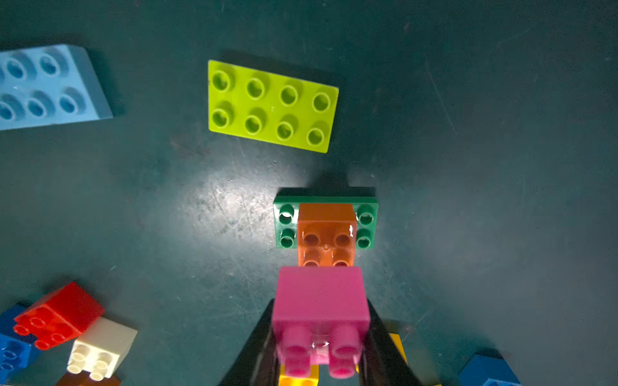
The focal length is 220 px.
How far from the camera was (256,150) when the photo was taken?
0.427 feet

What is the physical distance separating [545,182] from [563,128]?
32 mm

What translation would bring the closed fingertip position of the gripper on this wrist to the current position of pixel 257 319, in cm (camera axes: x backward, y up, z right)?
(-8.6, -5.0, -4.7)

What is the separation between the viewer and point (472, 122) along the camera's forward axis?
125 millimetres

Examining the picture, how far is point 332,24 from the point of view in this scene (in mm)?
107

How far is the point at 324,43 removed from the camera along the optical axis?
11.0cm

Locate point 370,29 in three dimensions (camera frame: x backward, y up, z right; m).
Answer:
(-0.108, 0.075, 0.028)

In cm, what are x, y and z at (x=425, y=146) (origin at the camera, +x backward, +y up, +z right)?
(-12.9, 2.4, 6.7)

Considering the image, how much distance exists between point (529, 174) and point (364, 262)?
0.12 metres

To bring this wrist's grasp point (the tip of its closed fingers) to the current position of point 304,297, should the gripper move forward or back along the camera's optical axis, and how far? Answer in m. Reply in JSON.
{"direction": "back", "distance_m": 0.019}

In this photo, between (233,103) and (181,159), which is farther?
(181,159)

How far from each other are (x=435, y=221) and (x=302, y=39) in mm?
132

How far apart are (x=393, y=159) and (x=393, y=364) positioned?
0.10 m

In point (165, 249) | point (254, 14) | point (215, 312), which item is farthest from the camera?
point (215, 312)

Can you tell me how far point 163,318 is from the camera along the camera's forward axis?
0.593ft

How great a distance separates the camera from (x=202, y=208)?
0.473 ft

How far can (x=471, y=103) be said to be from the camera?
12.1 cm

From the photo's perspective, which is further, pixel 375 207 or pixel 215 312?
pixel 215 312

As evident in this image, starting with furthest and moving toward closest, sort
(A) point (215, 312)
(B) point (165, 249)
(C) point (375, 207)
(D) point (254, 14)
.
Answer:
(A) point (215, 312) > (B) point (165, 249) > (C) point (375, 207) > (D) point (254, 14)

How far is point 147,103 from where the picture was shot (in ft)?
0.40

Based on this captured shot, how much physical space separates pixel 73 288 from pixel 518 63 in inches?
12.70

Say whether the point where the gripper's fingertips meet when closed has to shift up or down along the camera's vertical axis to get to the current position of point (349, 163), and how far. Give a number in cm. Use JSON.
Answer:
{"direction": "up", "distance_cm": 6.6}

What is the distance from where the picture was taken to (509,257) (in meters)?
0.16

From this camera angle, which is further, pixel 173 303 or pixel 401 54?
pixel 173 303

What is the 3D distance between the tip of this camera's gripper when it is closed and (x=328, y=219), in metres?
0.04

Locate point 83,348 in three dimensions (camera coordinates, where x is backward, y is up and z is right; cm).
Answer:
(-16.5, -11.3, -17.5)

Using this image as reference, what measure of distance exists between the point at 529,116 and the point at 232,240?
197 mm
